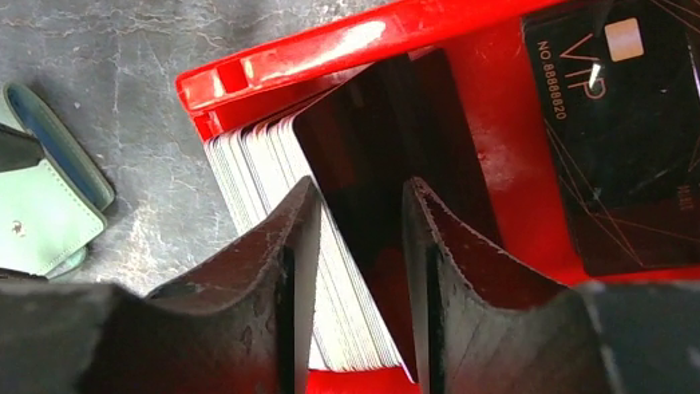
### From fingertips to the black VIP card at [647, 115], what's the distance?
8.4 cm

